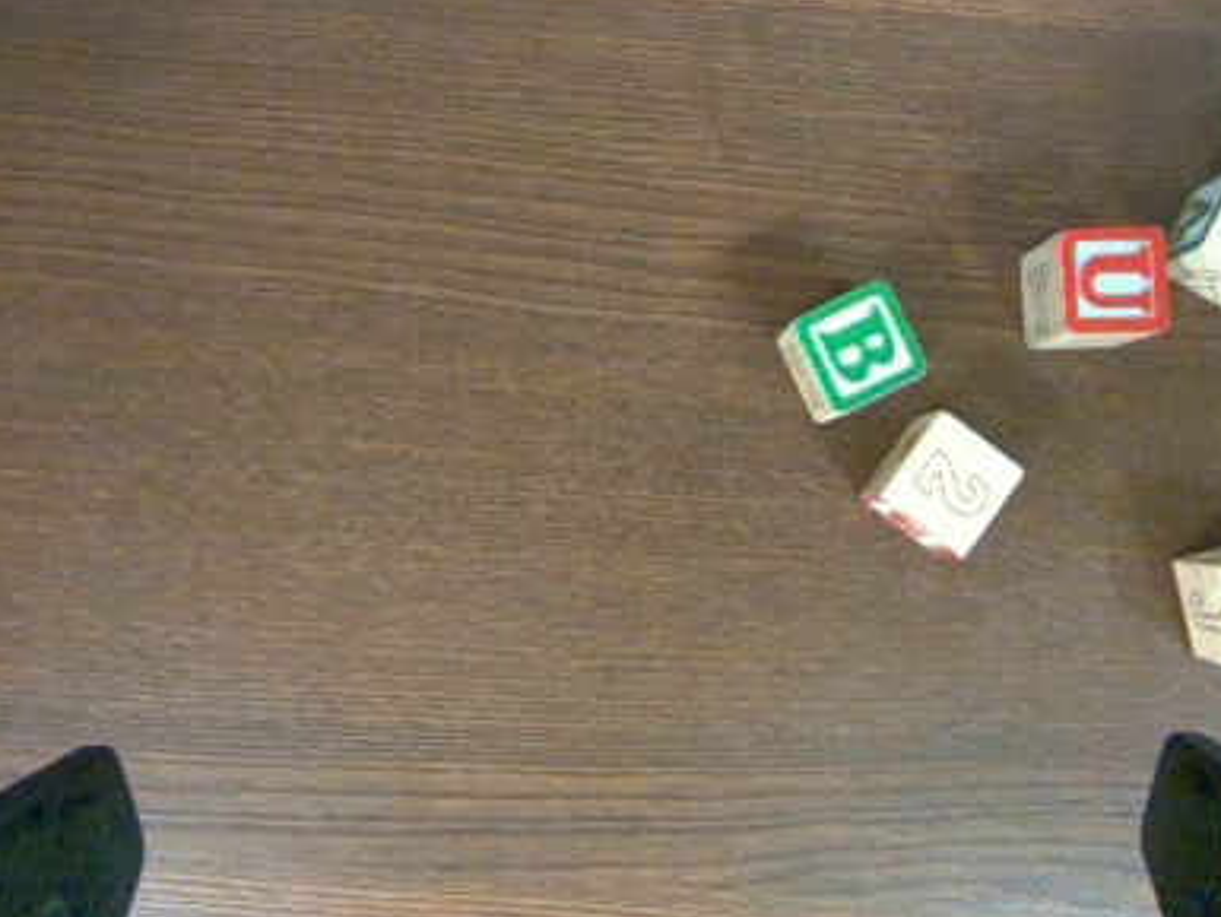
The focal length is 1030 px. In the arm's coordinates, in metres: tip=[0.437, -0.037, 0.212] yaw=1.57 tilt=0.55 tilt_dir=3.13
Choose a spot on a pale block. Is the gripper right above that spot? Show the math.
Pale block: at (946, 480)
Spot straight below the gripper: (637, 612)
Gap right in the image ≈ 0.086 m
Gap up in the image ≈ 0.040 m
Image right, in the arm's axes = (cos(yaw), sin(yaw)) = (cos(1.57), sin(1.57)) = (0.001, 1.000)
Image up, in the arm's axes = (-sin(yaw), cos(yaw)) = (-1.000, 0.001)
Move = gap right · image right + gap up · image up = 0.086 · (0.001, 1.000) + 0.040 · (-1.000, 0.001) = (-0.040, 0.086) m
Target = tip + move = (0.437, -0.037) + (-0.040, 0.086) = (0.397, 0.049) m
Distance to move = √((-0.040)² + 0.086²) = 0.095 m
Lined up (within 0.02 m)? 0.095 ≥ 0.02, so no
